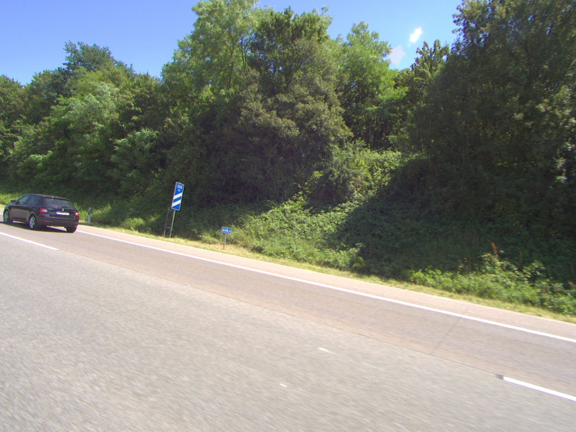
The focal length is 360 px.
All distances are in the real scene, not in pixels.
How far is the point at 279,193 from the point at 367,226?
23.7 feet

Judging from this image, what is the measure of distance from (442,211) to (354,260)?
5.96 metres

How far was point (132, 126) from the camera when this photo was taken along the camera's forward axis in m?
29.4

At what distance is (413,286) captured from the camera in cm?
1274

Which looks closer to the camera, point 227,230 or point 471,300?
point 471,300

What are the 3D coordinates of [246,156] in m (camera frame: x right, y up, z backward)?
(-2.65, 3.62, -22.53)

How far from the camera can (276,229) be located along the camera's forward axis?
1948 cm

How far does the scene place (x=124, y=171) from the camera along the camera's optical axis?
28.5m

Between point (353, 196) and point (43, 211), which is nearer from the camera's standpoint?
point (43, 211)

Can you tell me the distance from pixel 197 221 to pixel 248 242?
17.4ft

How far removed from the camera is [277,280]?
9.74 meters

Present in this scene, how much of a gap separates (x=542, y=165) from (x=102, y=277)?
15950 millimetres

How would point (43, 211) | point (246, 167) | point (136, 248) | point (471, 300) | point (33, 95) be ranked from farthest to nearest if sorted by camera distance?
point (33, 95), point (246, 167), point (43, 211), point (136, 248), point (471, 300)

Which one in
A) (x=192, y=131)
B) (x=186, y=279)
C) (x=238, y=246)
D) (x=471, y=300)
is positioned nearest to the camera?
(x=186, y=279)

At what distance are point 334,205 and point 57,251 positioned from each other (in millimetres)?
13840

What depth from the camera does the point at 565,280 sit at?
12309 mm

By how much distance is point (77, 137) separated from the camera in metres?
30.7

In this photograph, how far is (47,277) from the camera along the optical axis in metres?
6.66

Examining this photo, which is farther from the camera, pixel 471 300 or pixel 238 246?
pixel 238 246

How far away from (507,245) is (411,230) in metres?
3.91

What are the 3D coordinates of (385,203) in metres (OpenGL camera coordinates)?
(5.38, 0.69, -19.68)

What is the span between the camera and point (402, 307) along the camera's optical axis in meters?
8.20

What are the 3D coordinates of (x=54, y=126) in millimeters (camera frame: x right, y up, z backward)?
(-26284, 9645, -40676)
